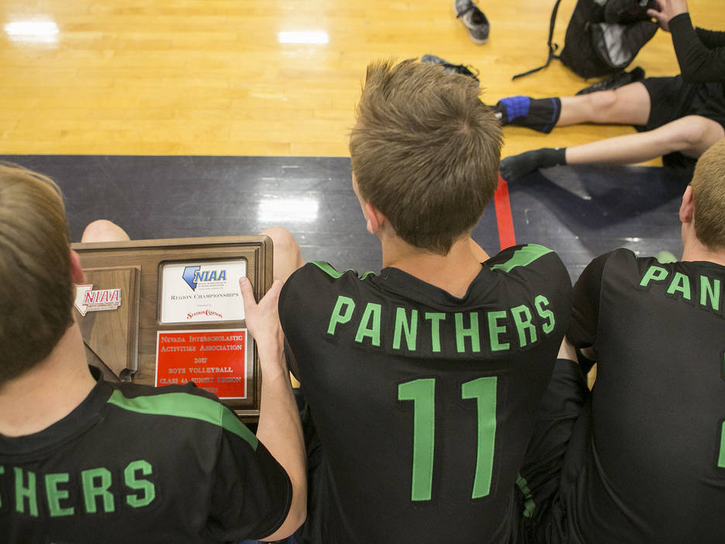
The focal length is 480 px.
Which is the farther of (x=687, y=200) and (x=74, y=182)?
(x=74, y=182)

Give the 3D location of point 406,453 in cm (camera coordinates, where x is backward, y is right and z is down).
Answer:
(-89, 8, 34)

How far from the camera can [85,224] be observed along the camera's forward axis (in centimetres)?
210

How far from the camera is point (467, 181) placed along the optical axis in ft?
2.90

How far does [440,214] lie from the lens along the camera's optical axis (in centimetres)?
90

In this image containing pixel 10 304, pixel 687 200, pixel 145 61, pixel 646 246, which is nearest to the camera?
pixel 10 304

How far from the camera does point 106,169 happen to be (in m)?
2.25

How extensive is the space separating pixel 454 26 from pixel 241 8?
1228 millimetres

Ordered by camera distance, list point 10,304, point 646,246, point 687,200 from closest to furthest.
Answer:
point 10,304 → point 687,200 → point 646,246

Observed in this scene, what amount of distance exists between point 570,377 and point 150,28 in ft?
9.06

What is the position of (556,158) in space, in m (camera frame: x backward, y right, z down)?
(-2.22, 0.89, -0.52)

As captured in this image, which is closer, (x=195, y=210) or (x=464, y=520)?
(x=464, y=520)

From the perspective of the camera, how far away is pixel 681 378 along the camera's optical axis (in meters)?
0.99

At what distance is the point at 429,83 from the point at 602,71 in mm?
2126

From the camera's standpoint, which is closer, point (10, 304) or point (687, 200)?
point (10, 304)

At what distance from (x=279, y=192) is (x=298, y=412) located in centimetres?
130

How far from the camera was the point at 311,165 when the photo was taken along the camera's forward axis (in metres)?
2.30

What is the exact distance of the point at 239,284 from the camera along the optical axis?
1193mm

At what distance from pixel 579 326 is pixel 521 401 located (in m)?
0.48

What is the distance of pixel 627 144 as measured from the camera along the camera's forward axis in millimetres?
2174

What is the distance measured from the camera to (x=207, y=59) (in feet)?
8.44

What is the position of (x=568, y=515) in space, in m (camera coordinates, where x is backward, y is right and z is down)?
(-1.16, 0.50, 0.59)

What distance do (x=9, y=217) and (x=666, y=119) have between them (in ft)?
8.65
